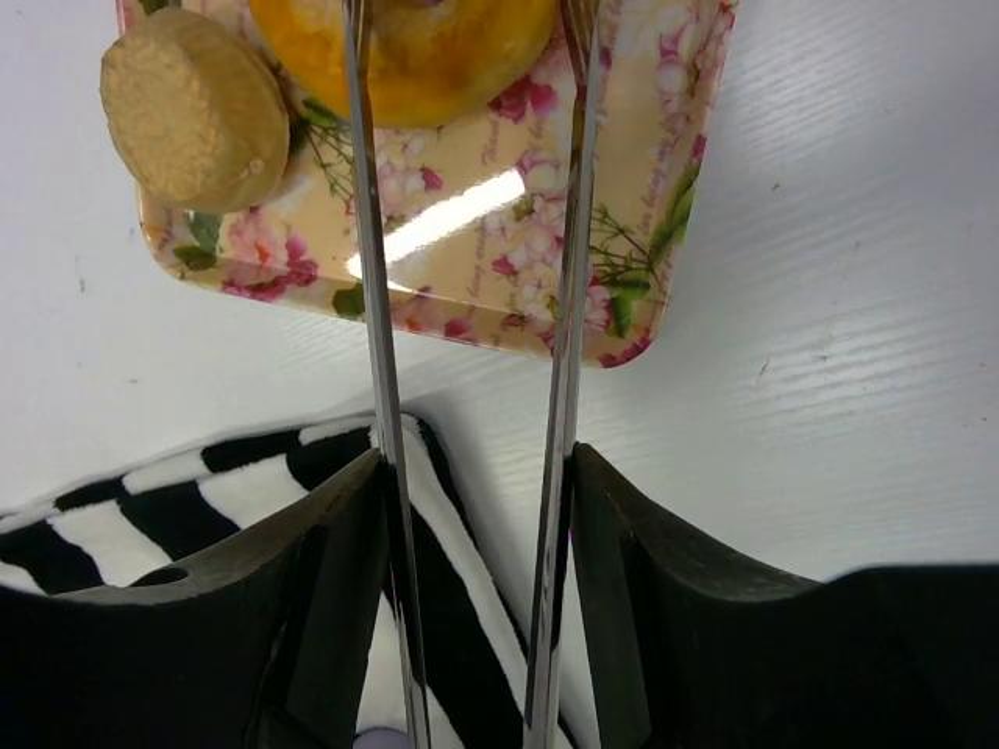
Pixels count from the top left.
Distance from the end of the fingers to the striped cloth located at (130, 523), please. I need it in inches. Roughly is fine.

10

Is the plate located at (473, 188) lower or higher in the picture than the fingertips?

higher

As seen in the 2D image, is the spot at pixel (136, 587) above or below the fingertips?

below

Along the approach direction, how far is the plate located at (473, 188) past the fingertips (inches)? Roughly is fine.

4

